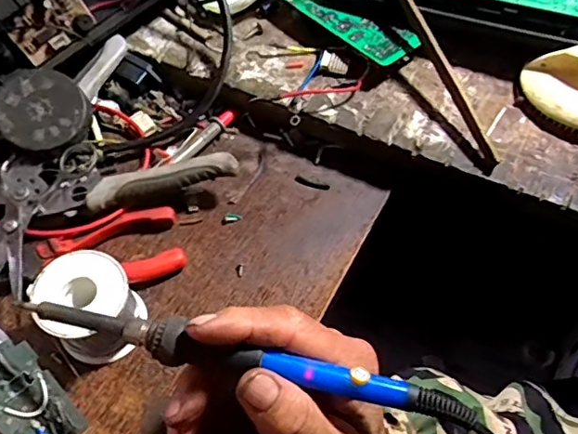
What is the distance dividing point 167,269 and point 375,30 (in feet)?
0.757

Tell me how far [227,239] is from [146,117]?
0.123m

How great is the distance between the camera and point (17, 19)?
0.398 metres

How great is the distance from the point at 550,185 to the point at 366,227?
0.124m

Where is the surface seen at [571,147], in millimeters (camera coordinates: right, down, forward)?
(195, -48, 376)

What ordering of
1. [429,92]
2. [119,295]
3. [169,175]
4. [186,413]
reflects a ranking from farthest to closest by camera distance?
[429,92], [169,175], [119,295], [186,413]

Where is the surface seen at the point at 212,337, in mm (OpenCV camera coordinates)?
(-33, 52, 235)

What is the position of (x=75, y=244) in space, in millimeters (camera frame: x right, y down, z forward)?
(-138, 18, 358)

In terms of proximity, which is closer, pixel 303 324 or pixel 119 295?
pixel 303 324

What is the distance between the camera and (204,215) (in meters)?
0.387

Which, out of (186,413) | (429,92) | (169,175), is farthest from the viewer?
(429,92)

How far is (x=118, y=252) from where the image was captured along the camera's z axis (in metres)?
0.370

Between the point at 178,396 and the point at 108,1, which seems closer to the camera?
the point at 178,396

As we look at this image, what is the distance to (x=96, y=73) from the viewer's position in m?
0.407

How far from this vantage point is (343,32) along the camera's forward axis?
41.1 cm

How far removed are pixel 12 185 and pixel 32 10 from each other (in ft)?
0.423

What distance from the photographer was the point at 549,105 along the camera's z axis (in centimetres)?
37.8

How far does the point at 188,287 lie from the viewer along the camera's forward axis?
0.359 meters

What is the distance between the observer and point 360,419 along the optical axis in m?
0.257

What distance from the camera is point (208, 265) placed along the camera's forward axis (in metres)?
0.367

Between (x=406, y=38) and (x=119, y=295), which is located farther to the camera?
(x=406, y=38)

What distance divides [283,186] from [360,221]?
62 millimetres

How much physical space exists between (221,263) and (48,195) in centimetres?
12.0
